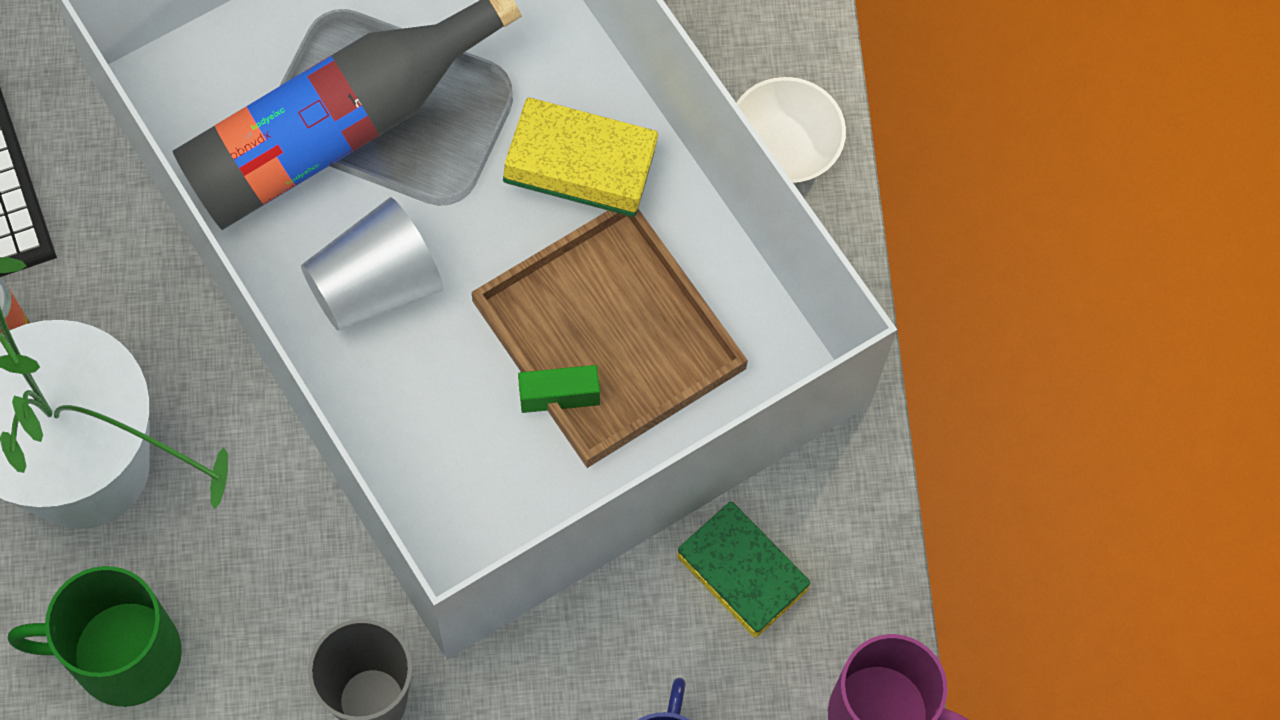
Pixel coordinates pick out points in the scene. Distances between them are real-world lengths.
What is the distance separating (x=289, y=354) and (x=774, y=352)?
395 mm

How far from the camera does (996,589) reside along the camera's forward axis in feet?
8.569

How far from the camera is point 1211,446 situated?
2.677 metres

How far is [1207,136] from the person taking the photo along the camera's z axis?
281.4 cm

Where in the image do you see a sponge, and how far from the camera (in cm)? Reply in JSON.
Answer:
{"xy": [580, 156], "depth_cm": 192.8}

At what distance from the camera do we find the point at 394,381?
190.8 centimetres

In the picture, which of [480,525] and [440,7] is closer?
[480,525]

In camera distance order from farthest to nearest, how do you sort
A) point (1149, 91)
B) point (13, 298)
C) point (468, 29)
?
point (1149, 91), point (468, 29), point (13, 298)

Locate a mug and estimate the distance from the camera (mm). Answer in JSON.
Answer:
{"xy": [108, 636], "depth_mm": 1828}

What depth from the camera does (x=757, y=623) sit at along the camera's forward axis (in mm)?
1823

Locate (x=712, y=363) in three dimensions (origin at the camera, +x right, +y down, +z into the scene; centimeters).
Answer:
(5.9, 0.3, 191.7)

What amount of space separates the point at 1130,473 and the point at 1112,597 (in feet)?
0.485

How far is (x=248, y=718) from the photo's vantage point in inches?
71.33

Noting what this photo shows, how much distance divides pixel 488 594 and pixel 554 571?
0.072 meters

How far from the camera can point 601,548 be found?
1810 millimetres

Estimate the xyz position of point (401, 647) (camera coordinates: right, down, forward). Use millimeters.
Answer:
(-175, 211, 1728)

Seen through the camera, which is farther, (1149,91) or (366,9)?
(1149,91)

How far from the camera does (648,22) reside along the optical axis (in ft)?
6.223

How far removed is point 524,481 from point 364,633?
0.203 metres
